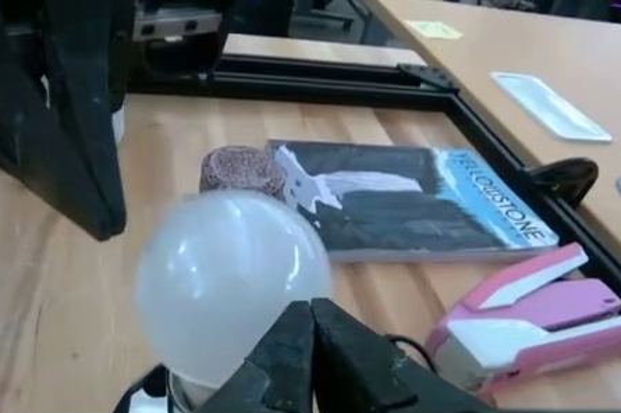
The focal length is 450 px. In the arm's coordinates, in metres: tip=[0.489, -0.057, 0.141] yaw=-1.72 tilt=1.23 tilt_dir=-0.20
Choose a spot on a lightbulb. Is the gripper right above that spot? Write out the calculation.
Lightbulb: pixel (229, 285)
Where the gripper would land: below the image
Offset right in the image ≈ -0.020 m
Offset up in the image ≈ 0.012 m
Image right, in the arm's axes = (cos(yaw), sin(yaw)) = (cos(-1.72), sin(-1.72)) = (-0.149, -0.989)
Image up, in the arm's axes = (-sin(yaw), cos(yaw)) = (0.989, -0.149)
Move = offset right * image right + offset up * image up = -0.020 * (-0.149, -0.989) + 0.012 * (0.989, -0.149) = (0.015, 0.018) m
New position = tip + move = (0.489, -0.057) + (0.015, 0.018) = (0.504, -0.039) m
Length of the move = sqrt(0.015^2 + 0.018^2) = 0.023 m
Lined up (within 0.02 m)? 0.023 >= 0.02, so no
